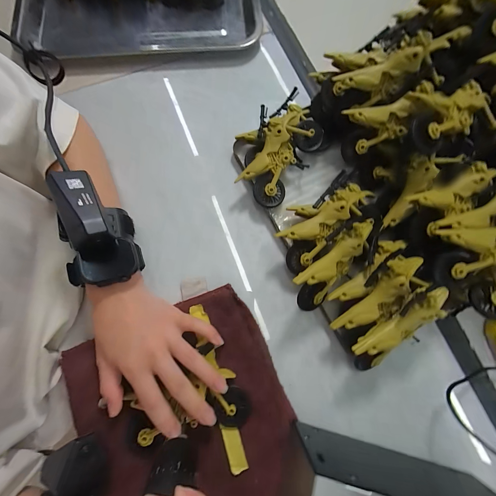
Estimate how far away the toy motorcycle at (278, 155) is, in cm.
29.1
